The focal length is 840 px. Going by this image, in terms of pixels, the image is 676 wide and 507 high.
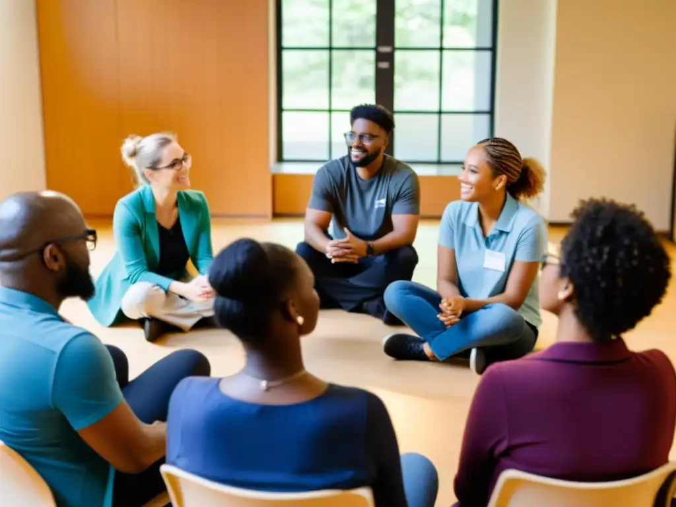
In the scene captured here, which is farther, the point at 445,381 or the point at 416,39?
the point at 416,39

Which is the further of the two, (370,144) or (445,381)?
(370,144)

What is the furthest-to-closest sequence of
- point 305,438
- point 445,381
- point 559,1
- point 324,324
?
point 559,1, point 324,324, point 445,381, point 305,438

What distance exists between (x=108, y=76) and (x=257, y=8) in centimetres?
141

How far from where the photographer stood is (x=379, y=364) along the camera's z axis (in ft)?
12.1

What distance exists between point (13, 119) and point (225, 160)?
1781mm

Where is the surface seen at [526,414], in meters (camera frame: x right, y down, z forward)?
(0.35, 0.30, 1.55)

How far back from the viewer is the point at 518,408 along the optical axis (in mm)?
1549

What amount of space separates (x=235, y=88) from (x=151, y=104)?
74cm

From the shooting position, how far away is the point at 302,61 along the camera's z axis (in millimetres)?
7734

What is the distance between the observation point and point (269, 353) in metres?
1.51

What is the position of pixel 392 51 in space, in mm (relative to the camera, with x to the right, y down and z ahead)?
(493, -1830, 7605)

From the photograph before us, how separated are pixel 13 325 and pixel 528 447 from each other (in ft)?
3.38

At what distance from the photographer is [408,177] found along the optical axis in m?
4.46

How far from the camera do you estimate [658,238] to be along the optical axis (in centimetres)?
158

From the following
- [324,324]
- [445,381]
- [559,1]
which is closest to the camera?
[445,381]

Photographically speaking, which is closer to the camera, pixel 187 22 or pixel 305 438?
pixel 305 438

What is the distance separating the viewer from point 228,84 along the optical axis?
23.7 ft

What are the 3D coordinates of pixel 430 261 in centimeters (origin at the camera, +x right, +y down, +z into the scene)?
(64, 5, 585)

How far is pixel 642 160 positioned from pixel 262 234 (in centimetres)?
315

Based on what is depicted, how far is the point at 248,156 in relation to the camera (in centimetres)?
736

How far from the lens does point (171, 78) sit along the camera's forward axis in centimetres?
723

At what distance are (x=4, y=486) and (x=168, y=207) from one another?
8.88ft
